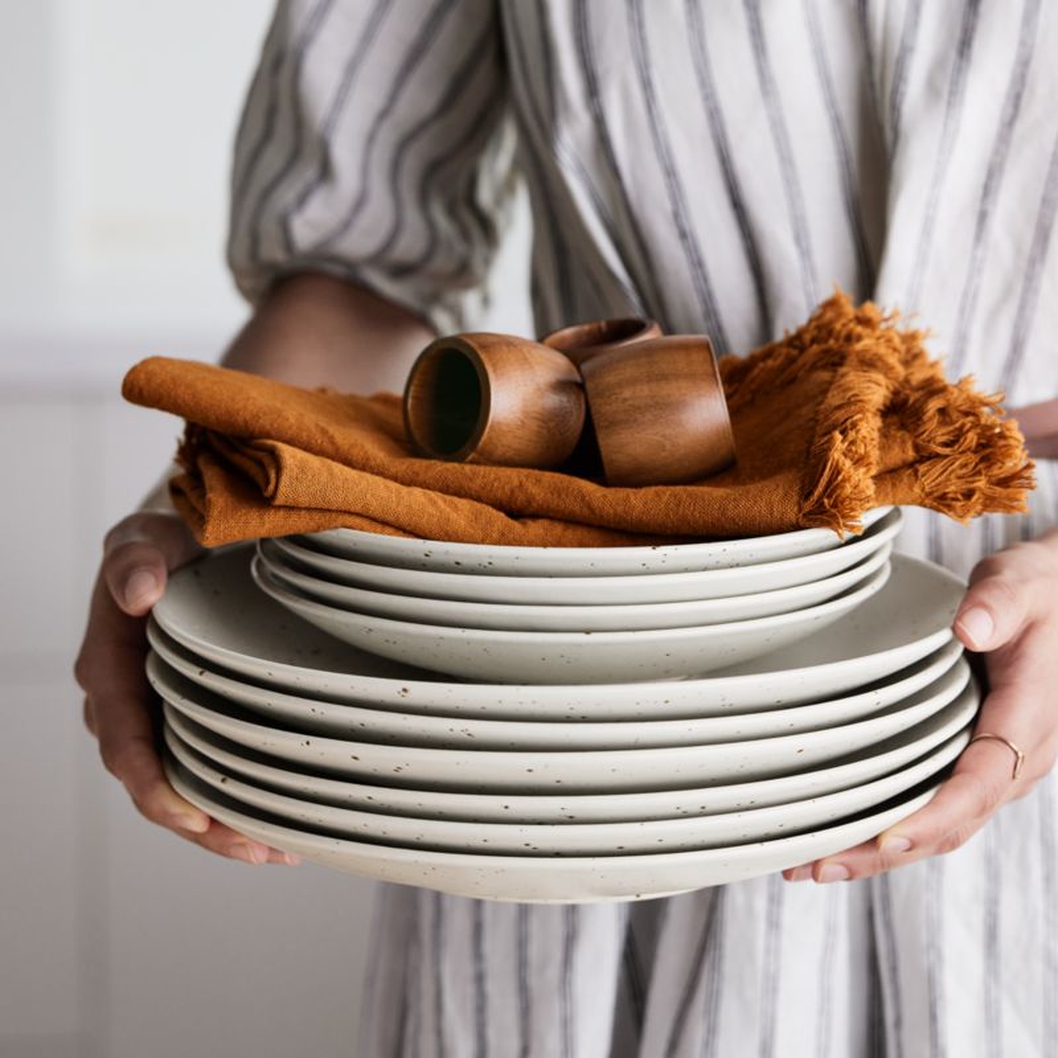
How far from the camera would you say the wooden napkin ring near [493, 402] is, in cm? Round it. 67 centimeters
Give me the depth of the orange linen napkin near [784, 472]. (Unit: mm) 638 millimeters
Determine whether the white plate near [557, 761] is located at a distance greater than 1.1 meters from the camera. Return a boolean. False
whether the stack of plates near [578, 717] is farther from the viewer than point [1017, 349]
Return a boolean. False
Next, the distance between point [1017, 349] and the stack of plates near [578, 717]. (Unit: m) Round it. 0.35 meters
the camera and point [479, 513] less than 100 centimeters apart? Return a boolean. True
